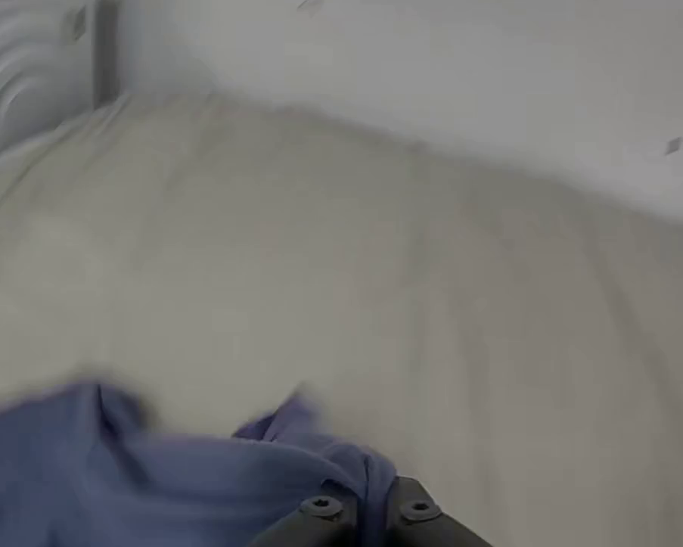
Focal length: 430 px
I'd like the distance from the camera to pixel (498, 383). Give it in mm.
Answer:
405
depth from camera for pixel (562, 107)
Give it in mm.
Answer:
908
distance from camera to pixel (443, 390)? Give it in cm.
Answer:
39.0
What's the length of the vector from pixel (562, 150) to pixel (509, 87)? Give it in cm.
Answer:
21.0
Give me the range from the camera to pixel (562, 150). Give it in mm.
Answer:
964
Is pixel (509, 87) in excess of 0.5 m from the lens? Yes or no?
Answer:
yes
